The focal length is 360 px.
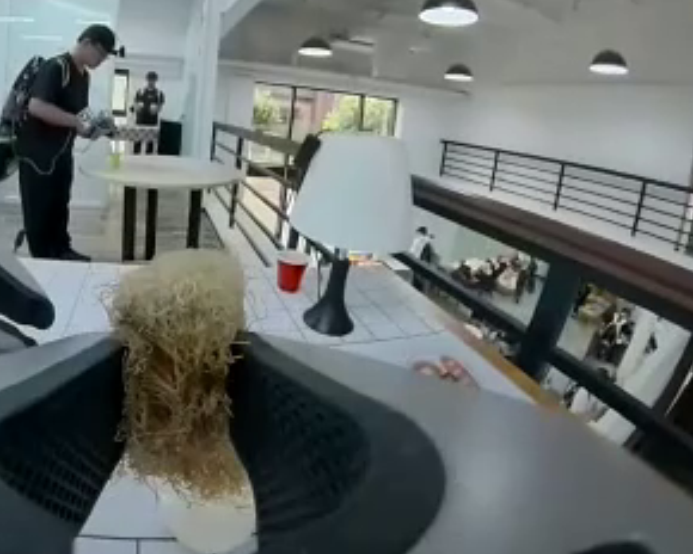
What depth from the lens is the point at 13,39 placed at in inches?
73.30

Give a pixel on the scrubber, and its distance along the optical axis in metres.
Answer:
(175, 376), 0.095 metres

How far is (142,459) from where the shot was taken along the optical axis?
99mm

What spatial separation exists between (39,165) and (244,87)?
4.436 m

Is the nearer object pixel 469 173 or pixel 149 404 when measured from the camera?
pixel 149 404

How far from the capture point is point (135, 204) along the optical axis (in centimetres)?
179.2

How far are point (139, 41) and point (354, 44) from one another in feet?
11.913

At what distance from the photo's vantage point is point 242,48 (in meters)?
4.573

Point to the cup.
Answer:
(211, 524)

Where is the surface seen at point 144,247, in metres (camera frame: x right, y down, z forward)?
(-1.450, -0.161, 2.404)

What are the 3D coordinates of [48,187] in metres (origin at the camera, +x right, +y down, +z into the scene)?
(-1.674, -0.435, 1.563)

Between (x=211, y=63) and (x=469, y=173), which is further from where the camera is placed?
(x=469, y=173)

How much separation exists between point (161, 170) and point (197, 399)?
2018 mm

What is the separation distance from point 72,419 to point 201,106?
367.2 cm

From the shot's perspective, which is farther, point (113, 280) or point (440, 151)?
point (440, 151)

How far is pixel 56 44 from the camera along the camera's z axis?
2127mm

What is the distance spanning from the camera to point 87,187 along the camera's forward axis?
9.261 ft

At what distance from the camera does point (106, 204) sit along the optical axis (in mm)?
2999

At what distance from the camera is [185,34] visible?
3046 millimetres
